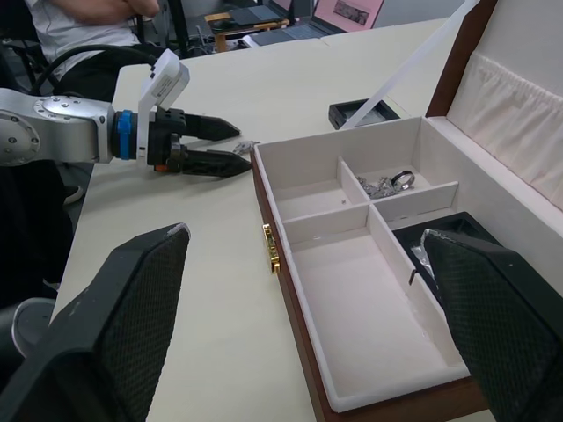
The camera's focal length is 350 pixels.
Looking through the camera, point (398,397) is about 15 cm away.
The camera sees point (259,379) at a depth of 21 cm.
A straight line from point (398,397) to point (412,134) would be 25 cm long.
The z-distance from the camera to point (223,155) is 36 cm.
